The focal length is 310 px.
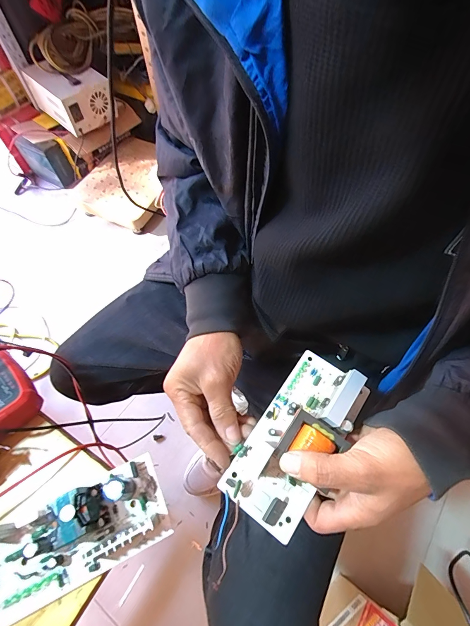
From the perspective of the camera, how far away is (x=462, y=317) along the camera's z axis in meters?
0.23

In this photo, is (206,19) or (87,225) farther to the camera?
(87,225)

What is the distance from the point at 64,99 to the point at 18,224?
1.689 ft

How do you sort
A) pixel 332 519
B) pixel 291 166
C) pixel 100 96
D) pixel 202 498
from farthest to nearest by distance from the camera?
pixel 100 96 > pixel 202 498 > pixel 332 519 > pixel 291 166

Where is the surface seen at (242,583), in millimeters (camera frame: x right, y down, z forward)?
(7, 264, 298)

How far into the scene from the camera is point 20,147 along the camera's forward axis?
3.812ft

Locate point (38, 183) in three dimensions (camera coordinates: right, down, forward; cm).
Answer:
(-81.5, -53.9, 126.8)

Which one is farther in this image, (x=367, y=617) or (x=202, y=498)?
(x=202, y=498)

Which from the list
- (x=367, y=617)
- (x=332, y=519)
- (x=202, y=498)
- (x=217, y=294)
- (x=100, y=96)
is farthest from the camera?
(x=100, y=96)

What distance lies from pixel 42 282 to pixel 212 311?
1143 millimetres

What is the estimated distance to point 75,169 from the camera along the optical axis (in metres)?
1.19

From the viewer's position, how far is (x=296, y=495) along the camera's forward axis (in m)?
0.28

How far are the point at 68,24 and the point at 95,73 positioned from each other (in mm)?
171

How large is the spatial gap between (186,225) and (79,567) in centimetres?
33.5

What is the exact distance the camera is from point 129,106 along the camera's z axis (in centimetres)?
123.4

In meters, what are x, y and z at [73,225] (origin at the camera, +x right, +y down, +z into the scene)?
(-0.633, -0.341, 1.194)

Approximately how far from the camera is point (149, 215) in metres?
1.13

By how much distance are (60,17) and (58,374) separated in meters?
1.30

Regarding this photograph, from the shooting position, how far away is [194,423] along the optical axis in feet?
0.96

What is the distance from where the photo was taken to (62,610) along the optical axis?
0.812ft

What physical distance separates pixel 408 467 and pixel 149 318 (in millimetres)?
394

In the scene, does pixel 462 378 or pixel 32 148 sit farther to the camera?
pixel 32 148

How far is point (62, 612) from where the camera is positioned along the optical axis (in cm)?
24.7
